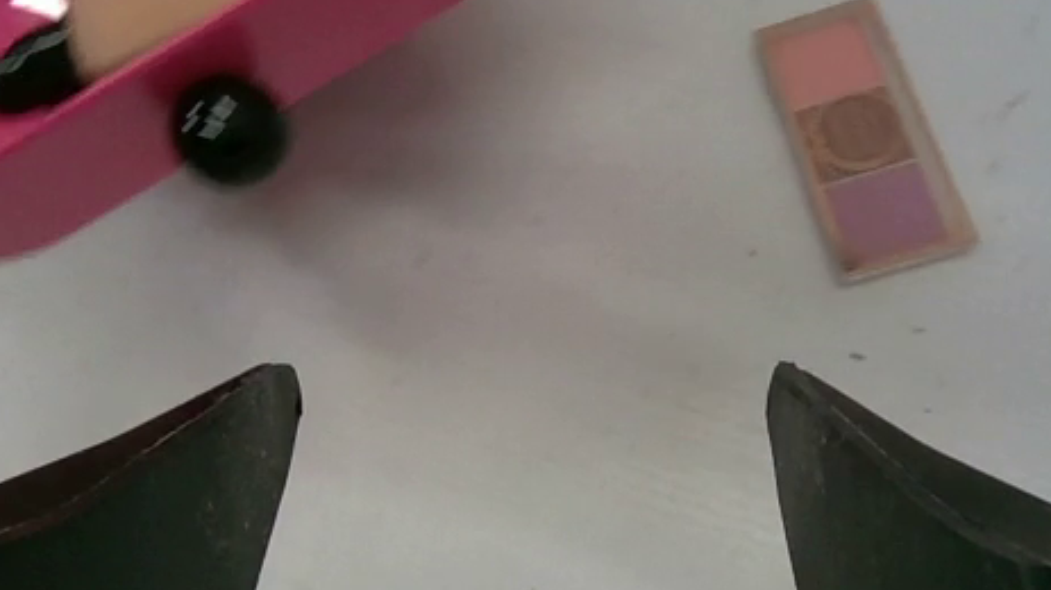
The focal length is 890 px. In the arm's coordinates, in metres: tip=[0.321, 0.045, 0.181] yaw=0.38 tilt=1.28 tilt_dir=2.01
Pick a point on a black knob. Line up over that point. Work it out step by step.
Black knob: pixel (228, 125)
Going straight down, the gripper lands at: (651, 519)
Error right in the image ≈ -0.084 m
Error up in the image ≈ 0.078 m
Image right, in the arm's axes = (cos(yaw), sin(yaw)) = (cos(0.38), sin(0.38)) = (0.929, 0.371)
Image up, in the arm's axes = (-sin(yaw), cos(yaw)) = (-0.371, 0.929)
Move = error right × image right + error up × image up = -0.084 × (0.929, 0.371) + 0.078 × (-0.371, 0.929) = (-0.107, 0.041) m
Target = tip + move = (0.321, 0.045) + (-0.107, 0.041) = (0.214, 0.086) m
Length of the move = √((-0.107)² + 0.041²) = 0.115 m
Already lined up (within 0.02 m)? 0.115 ≥ 0.02, so no
